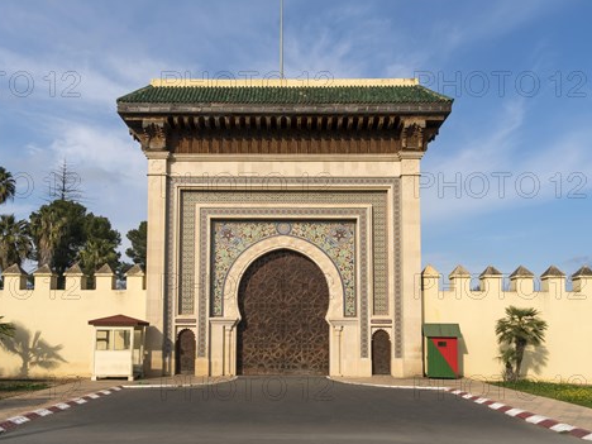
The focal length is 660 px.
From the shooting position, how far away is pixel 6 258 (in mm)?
36327

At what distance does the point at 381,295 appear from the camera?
19005 mm

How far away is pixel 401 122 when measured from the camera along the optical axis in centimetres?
1911

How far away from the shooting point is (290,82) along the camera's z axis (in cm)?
2058

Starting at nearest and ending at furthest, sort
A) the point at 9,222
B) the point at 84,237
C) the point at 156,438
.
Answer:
the point at 156,438 → the point at 9,222 → the point at 84,237

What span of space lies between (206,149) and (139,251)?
3601cm

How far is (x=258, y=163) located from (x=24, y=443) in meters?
12.3

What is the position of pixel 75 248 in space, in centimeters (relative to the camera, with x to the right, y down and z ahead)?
(-1627, 196, 4829)

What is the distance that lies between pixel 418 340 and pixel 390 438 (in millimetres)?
9992

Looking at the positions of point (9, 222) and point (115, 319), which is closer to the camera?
point (115, 319)

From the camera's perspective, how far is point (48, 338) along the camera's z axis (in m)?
19.0

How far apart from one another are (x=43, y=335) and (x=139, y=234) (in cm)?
3569

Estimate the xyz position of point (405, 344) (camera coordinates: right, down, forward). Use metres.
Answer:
(3.08, 3.45, 18.60)

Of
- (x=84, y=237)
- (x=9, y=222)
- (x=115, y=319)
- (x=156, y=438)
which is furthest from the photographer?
(x=84, y=237)

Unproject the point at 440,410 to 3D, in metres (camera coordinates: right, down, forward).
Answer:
(2.61, 3.40, 11.96)

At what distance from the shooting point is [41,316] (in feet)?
62.4

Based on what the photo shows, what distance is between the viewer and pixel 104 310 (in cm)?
1904

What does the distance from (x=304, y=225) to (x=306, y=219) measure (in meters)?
0.20

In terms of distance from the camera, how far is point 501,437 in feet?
29.9

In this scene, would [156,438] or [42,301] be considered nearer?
[156,438]

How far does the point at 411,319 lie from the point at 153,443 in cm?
1158

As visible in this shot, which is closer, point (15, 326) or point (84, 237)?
point (15, 326)

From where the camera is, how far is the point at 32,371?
1891 centimetres
